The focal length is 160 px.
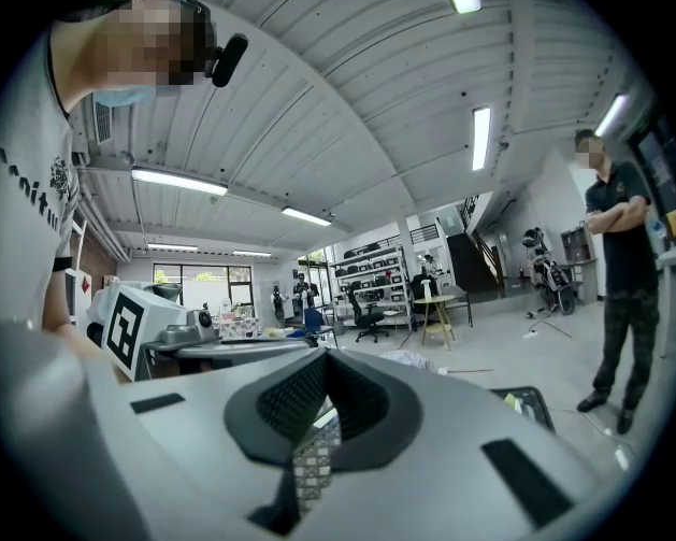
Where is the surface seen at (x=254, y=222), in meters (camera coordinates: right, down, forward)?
(-1.825, -1.067, 3.219)

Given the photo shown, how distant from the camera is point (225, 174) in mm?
1762

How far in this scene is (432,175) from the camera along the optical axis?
99.17 inches

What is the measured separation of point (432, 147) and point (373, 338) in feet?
11.140

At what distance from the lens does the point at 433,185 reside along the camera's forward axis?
2.811 metres

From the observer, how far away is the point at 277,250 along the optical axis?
4.586 meters

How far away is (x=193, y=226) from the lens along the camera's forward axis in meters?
2.703

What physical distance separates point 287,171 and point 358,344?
308.9 centimetres

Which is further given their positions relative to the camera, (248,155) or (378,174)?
(378,174)

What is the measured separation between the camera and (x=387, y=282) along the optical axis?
142.78 inches

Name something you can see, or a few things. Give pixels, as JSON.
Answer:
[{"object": "window", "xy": [205, 285]}]

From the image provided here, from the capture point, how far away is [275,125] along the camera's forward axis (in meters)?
1.303

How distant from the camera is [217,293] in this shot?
4.337 meters

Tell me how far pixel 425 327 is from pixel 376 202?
2.628 m

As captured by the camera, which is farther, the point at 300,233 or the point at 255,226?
the point at 300,233

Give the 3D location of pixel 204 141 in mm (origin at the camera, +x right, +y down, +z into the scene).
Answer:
(-1445, -1435, 1168)

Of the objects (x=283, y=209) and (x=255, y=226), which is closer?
(x=283, y=209)

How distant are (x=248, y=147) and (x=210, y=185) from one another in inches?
25.05
